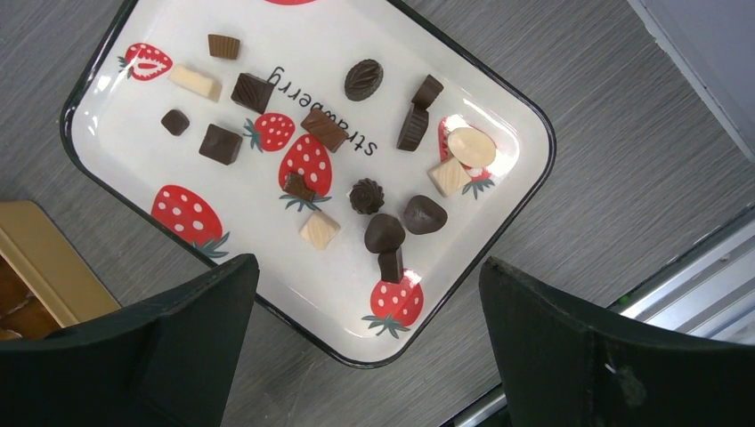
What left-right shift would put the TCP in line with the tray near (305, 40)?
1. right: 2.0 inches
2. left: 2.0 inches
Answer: 2.
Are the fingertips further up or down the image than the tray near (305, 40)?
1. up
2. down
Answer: 2.
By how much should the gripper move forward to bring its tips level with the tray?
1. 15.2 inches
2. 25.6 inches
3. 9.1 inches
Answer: 3.
